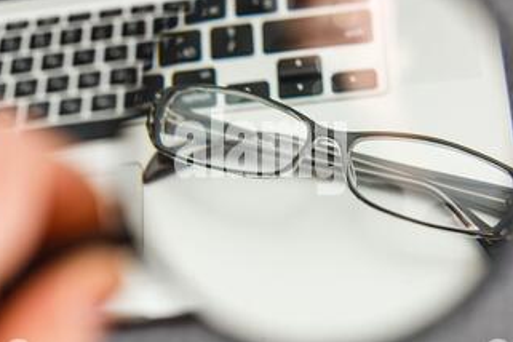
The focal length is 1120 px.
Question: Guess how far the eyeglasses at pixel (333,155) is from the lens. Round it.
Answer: Approximately 39 cm

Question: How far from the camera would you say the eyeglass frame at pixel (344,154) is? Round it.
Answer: Approximately 39 cm

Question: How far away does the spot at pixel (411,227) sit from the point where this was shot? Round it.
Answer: Approximately 37 cm

